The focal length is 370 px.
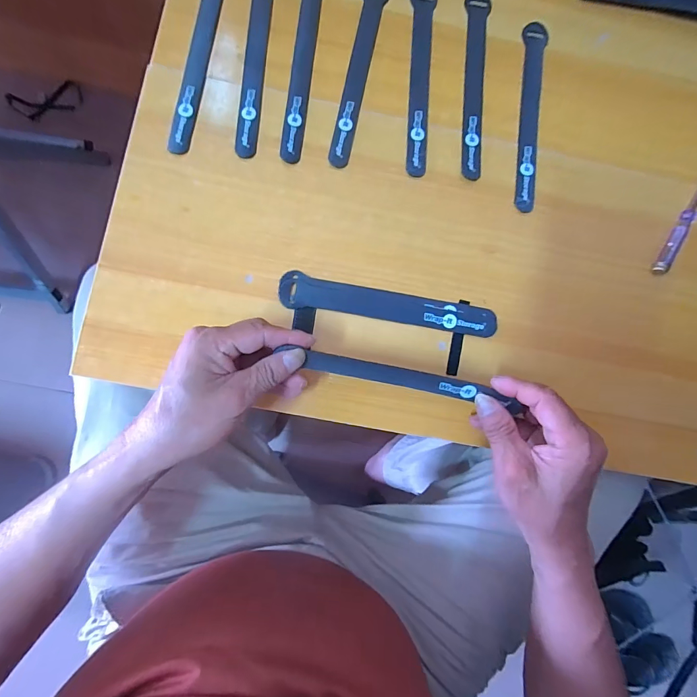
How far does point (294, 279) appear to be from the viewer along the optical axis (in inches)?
13.26

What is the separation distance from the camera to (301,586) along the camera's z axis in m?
0.322

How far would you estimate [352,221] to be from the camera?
0.354 metres

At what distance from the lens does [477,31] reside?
37.6cm

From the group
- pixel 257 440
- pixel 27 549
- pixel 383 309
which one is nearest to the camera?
pixel 27 549

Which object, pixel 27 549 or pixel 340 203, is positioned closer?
pixel 27 549

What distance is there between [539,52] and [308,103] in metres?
0.243

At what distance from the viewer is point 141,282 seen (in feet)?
1.097

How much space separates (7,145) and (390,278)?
778 millimetres

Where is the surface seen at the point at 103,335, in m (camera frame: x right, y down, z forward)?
(-0.214, -0.011, 0.326)

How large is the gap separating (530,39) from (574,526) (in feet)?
1.498

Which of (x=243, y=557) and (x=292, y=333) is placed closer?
(x=292, y=333)

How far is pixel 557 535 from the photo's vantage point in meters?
0.257

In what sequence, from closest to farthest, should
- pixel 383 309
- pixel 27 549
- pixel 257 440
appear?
pixel 27 549 → pixel 383 309 → pixel 257 440

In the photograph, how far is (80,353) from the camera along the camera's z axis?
324mm

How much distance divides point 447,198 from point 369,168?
0.081 meters

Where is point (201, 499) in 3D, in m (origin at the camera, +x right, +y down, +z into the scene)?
(-0.150, 0.155, 0.377)

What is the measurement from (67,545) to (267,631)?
152 millimetres

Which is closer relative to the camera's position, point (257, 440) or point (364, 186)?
point (364, 186)

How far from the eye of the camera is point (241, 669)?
0.243 m

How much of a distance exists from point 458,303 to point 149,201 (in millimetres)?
303

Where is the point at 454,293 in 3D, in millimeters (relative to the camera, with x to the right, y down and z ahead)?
(101, -52, 348)

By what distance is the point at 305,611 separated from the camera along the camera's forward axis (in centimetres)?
29.6
